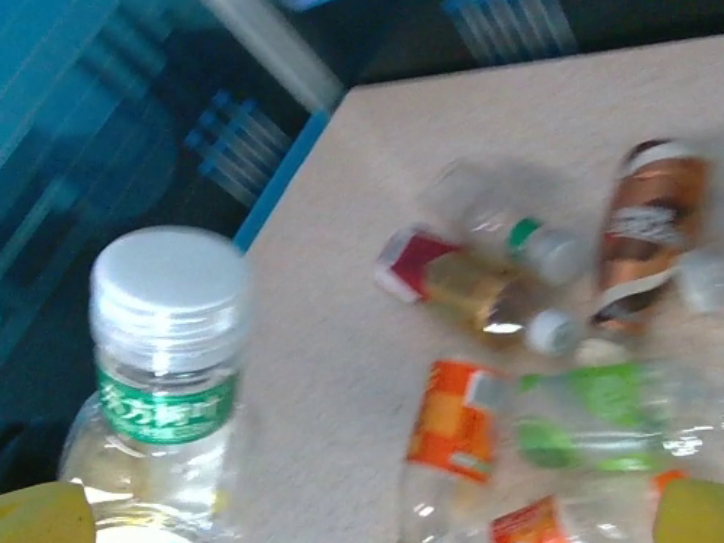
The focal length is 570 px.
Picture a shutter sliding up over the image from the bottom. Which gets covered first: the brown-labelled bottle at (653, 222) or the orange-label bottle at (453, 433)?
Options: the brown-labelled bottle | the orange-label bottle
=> the orange-label bottle
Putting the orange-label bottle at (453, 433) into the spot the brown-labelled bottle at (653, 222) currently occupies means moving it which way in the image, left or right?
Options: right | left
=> right
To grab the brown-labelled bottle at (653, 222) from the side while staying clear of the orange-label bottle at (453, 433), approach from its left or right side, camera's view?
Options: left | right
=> right
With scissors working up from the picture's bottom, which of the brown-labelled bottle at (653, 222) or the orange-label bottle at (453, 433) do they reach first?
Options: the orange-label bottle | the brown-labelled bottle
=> the orange-label bottle
